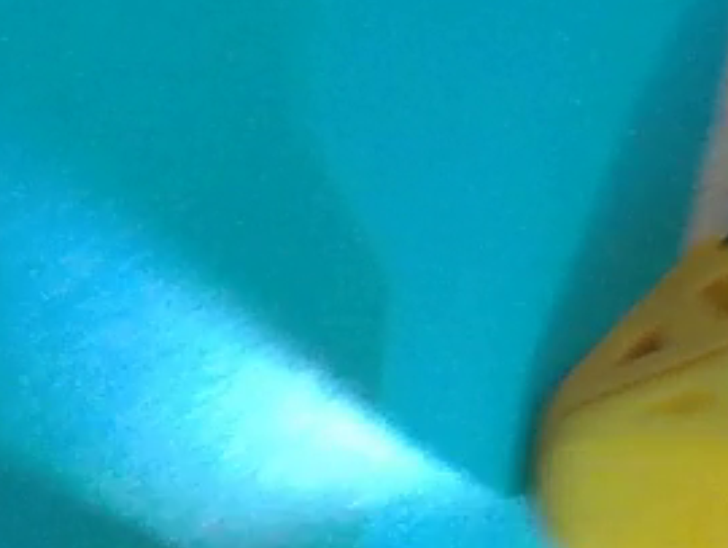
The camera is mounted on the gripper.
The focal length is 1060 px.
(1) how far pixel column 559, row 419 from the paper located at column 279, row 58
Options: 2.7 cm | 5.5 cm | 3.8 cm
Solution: 5.5 cm
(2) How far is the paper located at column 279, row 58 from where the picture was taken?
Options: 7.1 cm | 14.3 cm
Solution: 7.1 cm
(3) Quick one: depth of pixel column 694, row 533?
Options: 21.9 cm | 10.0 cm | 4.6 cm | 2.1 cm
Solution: 10.0 cm
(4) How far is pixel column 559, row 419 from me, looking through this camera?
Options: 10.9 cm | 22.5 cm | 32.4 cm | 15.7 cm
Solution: 10.9 cm
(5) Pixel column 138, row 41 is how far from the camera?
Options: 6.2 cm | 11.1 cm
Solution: 6.2 cm
